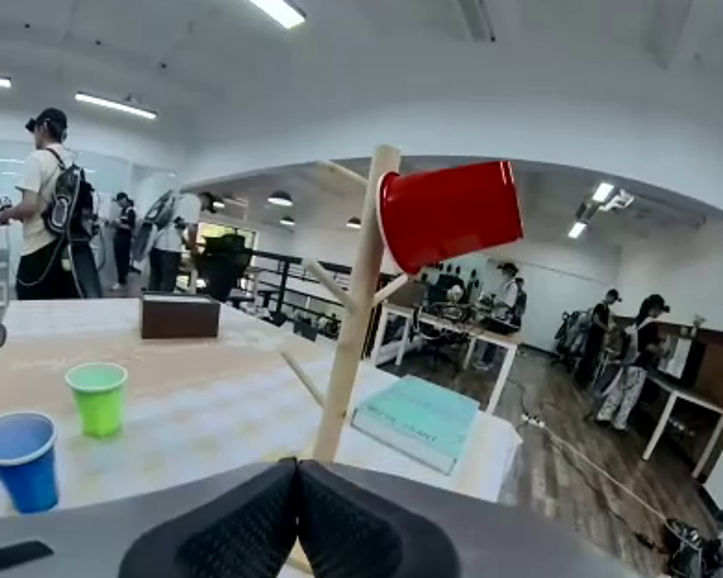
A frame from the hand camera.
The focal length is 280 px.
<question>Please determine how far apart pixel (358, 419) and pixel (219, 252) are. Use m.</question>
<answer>2.617 m</answer>
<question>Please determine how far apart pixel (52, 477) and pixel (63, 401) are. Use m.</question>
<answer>0.208 m</answer>
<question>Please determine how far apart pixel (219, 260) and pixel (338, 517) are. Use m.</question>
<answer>2.842 m</answer>
